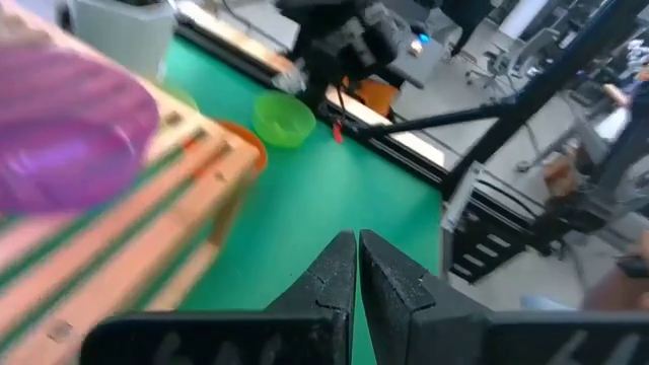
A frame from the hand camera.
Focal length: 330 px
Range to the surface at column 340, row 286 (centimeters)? 6.7
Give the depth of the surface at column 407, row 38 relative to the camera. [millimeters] 1438
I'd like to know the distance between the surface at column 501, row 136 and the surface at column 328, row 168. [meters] 0.370
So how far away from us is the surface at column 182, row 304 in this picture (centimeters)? 36.9
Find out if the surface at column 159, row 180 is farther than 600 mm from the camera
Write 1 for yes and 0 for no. 0
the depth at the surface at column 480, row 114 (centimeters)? 68.6
